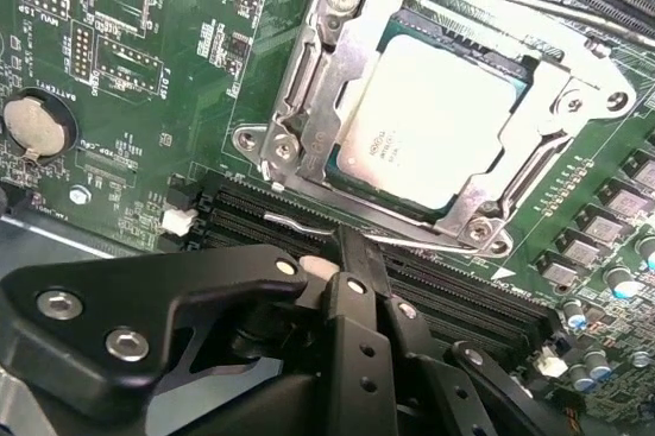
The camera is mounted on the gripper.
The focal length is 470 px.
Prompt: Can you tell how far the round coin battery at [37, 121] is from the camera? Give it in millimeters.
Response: Roughly 152 millimeters.

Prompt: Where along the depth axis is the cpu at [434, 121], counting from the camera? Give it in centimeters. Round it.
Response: Roughly 13 centimeters.

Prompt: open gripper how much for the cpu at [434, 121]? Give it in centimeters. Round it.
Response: Roughly 4 centimeters.

